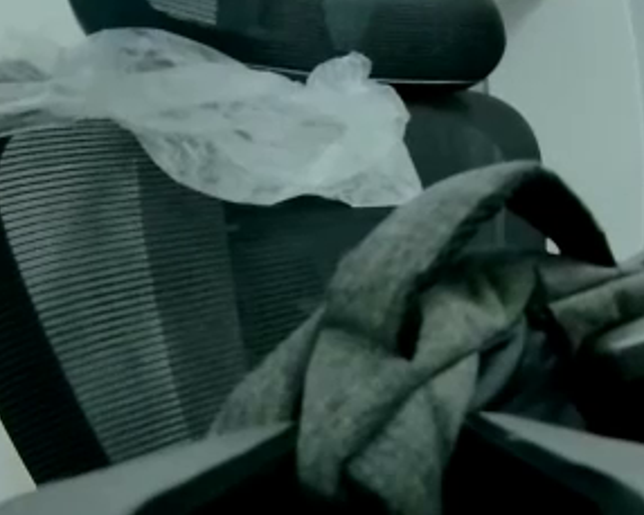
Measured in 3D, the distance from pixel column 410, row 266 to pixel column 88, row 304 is 17.6 cm.
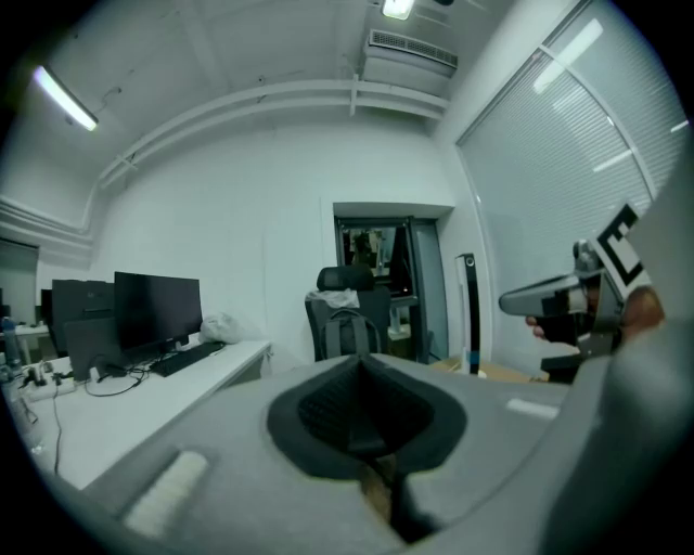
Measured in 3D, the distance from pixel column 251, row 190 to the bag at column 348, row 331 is 140.5 cm.
